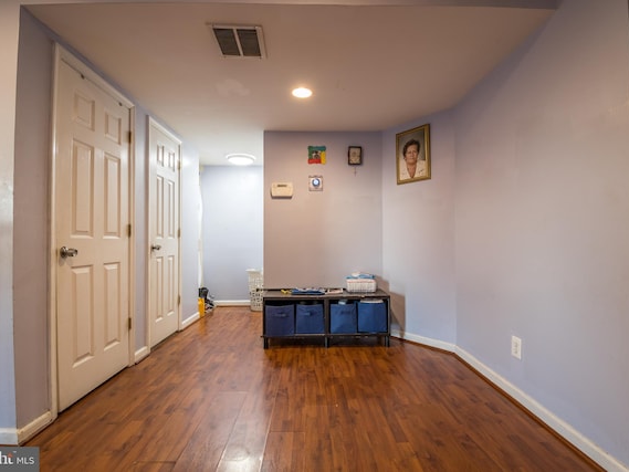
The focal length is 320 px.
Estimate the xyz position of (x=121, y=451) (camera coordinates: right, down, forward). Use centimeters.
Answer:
(-90, 100, 149)

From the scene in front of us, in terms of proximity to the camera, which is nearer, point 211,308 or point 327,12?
point 327,12

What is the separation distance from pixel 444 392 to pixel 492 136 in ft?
5.77

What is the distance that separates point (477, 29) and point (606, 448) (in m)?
2.10

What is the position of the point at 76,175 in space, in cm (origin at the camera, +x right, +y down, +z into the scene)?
(-143, -37, 193)

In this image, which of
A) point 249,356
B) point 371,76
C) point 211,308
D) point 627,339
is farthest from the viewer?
point 211,308

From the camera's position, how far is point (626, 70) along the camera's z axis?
1296 millimetres

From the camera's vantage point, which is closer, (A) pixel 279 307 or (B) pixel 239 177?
(A) pixel 279 307

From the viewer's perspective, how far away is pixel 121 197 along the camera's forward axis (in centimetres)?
238

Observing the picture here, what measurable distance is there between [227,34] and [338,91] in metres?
0.95

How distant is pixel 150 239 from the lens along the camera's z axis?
9.31 ft

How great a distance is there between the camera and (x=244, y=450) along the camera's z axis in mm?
1498

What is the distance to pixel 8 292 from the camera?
5.03 ft

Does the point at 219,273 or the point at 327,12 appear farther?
the point at 219,273

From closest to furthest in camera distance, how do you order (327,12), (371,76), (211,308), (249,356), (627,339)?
(627,339) → (327,12) → (371,76) → (249,356) → (211,308)

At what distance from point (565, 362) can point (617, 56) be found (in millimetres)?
1401

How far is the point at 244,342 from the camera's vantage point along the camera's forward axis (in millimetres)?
3135

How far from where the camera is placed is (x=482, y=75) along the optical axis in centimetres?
224

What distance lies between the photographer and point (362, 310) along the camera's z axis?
9.84 feet

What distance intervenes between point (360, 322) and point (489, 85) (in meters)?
2.16

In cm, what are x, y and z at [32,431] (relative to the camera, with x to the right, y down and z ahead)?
(-141, 98, 161)

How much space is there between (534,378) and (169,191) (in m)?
3.32

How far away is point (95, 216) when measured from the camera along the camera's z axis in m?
2.10
